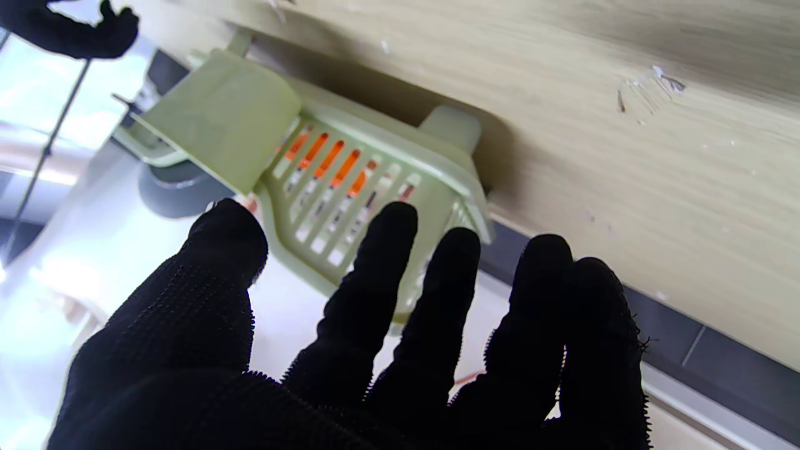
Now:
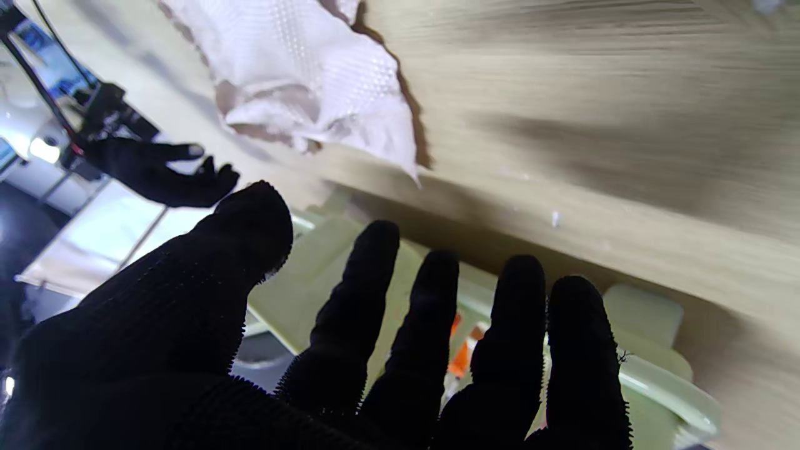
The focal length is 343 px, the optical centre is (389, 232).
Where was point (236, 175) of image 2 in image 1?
[136, 19]
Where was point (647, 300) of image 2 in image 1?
[456, 116]
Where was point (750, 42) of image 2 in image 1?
out of view
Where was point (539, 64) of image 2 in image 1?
out of view
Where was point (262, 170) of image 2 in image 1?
[167, 13]
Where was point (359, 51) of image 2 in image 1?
out of view
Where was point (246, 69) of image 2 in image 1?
out of view
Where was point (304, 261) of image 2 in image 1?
[191, 91]
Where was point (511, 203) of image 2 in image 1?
[356, 35]
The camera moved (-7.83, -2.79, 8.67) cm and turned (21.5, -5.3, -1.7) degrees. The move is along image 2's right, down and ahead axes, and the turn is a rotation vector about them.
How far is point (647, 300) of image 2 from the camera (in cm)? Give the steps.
In image 1: (456, 116)
Lens distortion: small
Corrected for the turn = (456, 116) rotated by (-21.5, 5.3, 1.7) degrees = (487, 250)
Parallax in x = 487 - 647 = -160 px
Pixels from centre = 487 - 389 = 98 px
Depth = (focal length * move right - pixels from centre * move ahead) / parallax = (343 * (-7.83) - 98 * 8.67) / (-160) = (-2685.69 - 849.66) / (-160) = -3535.35 / (-160) = 22.1 cm
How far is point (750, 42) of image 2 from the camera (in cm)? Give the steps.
In image 1: out of view, so can't triangulate
Depth by eye ~ 9.4 cm
